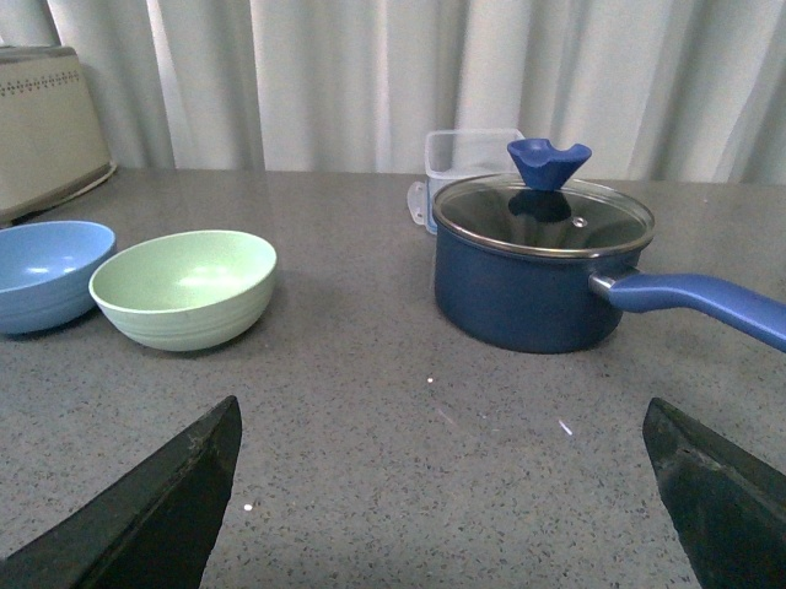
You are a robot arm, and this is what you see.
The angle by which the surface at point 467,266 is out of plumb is 3°.
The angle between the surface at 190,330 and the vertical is 14°.
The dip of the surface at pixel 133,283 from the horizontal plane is 65°.
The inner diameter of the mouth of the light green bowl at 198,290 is 0.128 m.
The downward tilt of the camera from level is 30°.
